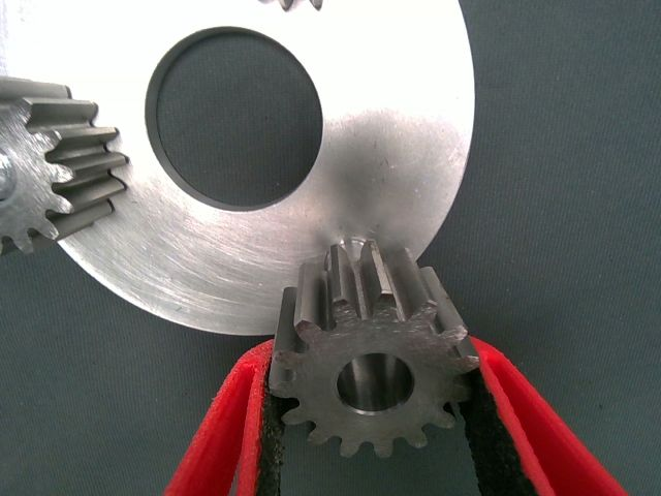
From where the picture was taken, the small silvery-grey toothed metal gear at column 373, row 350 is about 3 inches away.
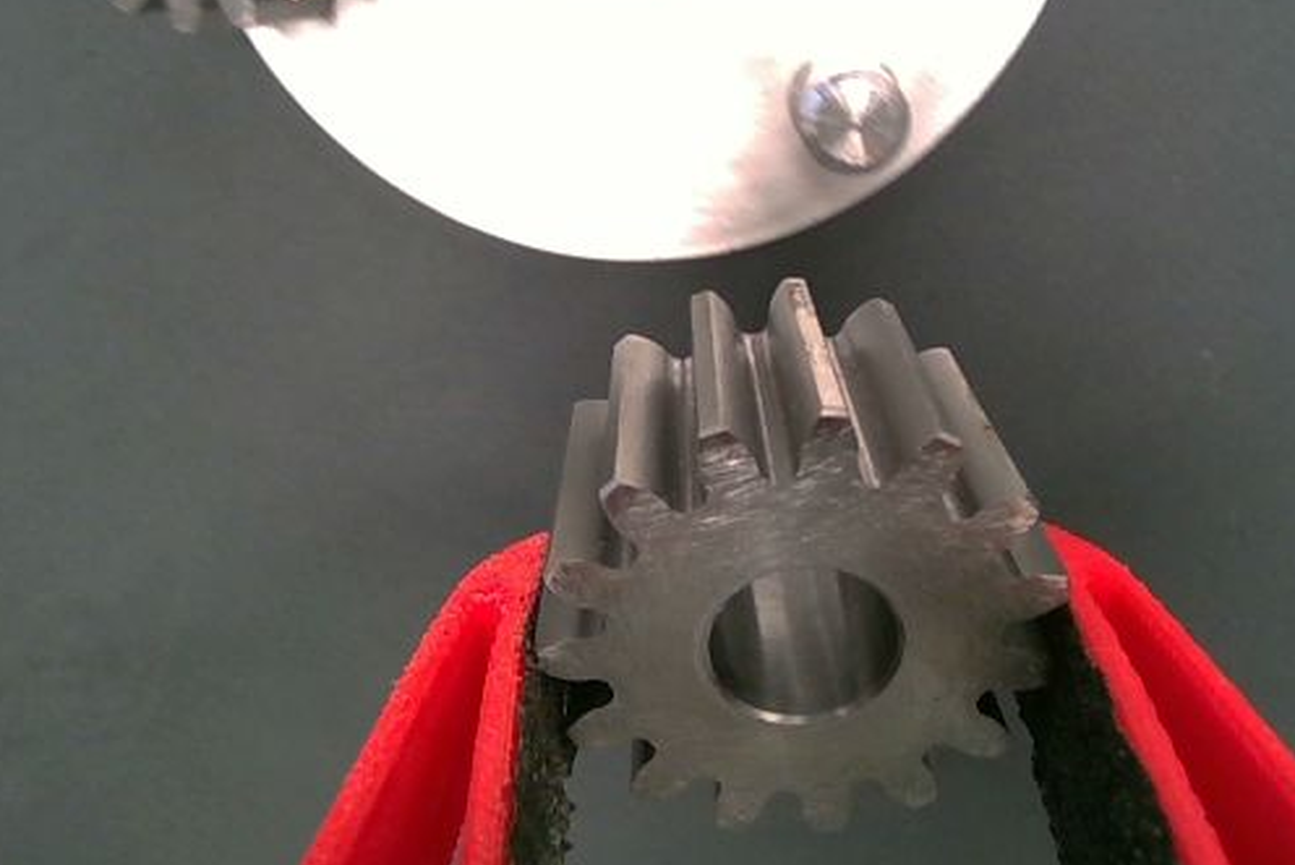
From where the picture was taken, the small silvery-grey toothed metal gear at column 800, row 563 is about 3 inches away.
